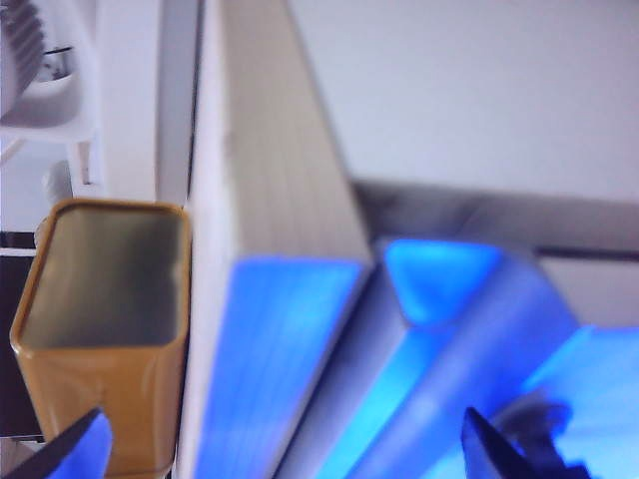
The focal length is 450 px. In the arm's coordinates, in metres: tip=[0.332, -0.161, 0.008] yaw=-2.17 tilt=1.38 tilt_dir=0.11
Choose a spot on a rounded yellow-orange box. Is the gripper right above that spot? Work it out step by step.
Rounded yellow-orange box: at (105, 330)
Spot straight below the gripper: (522, 414)
Error right in the picture ≈ -0.090 m
Error up in the picture ≈ 0.021 m
Picture right, in the arm's axes = (cos(yaw), sin(yaw)) = (cos(-2.17), sin(-2.17)) = (-0.564, -0.826)
Picture up, in the arm's axes = (-sin(yaw), cos(yaw)) = (0.826, -0.564)
Move = error right * picture right + error up * picture up = -0.090 * (-0.564, -0.826) + 0.021 * (0.826, -0.564) = (0.068, 0.062) m
Goal = tip + move = (0.332, -0.161) + (0.068, 0.062) = (0.400, -0.099) m
Length of the move = sqrt(0.068^2 + 0.062^2) = 0.092 m
Lined up (within 0.02 m)? 0.092 >= 0.02, so no
